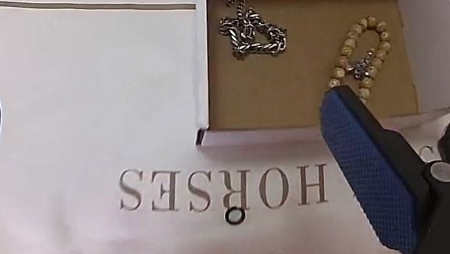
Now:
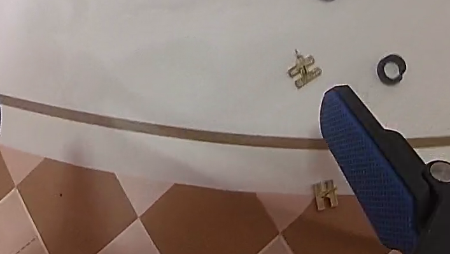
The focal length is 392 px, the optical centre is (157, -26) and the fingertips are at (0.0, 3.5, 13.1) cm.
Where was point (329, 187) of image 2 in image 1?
out of view
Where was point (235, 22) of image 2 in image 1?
[171, 244]
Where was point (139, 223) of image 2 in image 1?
out of view
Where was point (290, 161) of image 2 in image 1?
out of view
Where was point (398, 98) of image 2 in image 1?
out of view
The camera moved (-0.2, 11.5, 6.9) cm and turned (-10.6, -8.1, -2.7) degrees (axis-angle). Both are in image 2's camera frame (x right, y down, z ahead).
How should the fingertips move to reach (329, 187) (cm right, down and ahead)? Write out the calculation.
In image 1: out of view, so can't triangulate
Depth by eye ≈ 13.6 cm
Right of the camera ≈ 7.2 cm
Down from the camera ≈ 9.0 cm
Offset = (right, down, depth) - fingertips = (7.2, 9.0, 13.6) - (0.0, 3.5, 13.1) = (7.2, 5.5, 0.5) cm
Would closing now pinch that exact spot? no
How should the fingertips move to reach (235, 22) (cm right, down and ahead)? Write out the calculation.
In image 1: (171, 244)
Lens distortion: too large to triangulate
Depth by eye ≈ 17.1 cm
Right of the camera = (x - centre x) * depth / focal length = (235 - 157) * 17.1 / 392 = 3.4 cm
Down from the camera = (y - centre y) * depth / focal length = (22 - (-26)) * 17.1 / 392 = 2.1 cm
Offset = (right, down, depth) - fingertips = (3.4, 2.1, 17.1) - (0.0, 3.5, 13.1) = (3.4, -1.4, 4.0) cm
Would closing now pinch that exact spot? no
